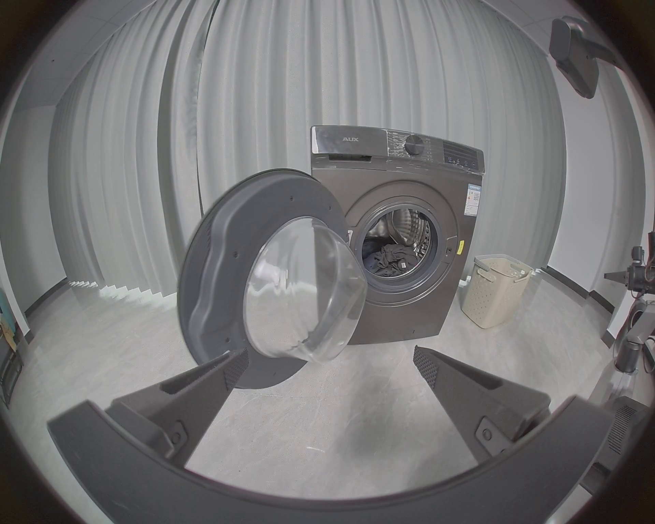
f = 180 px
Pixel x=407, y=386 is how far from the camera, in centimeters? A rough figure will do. 56
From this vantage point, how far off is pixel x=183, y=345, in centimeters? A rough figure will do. 71
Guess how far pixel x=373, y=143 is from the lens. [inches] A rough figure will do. 17
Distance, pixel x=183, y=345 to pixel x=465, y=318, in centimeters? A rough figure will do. 159
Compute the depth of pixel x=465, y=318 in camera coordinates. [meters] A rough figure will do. 0.87
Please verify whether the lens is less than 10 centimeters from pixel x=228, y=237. No
